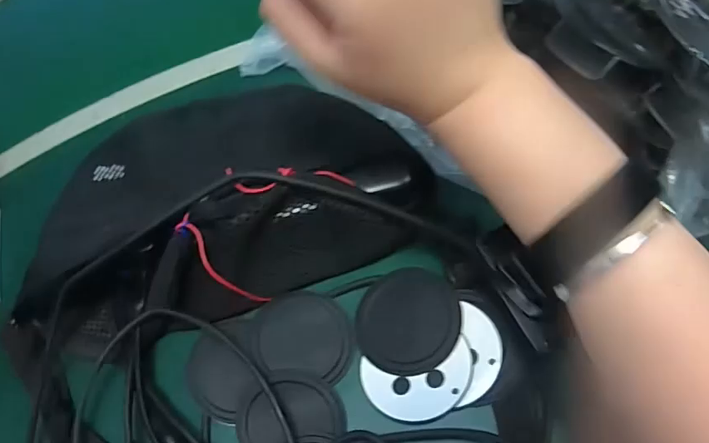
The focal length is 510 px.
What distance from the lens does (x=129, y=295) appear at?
307 mm

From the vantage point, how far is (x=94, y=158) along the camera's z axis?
324 mm

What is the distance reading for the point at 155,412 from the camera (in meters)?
0.262

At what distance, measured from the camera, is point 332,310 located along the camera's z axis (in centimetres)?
29.9

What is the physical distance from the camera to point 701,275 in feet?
0.537

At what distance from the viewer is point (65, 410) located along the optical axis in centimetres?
28.2
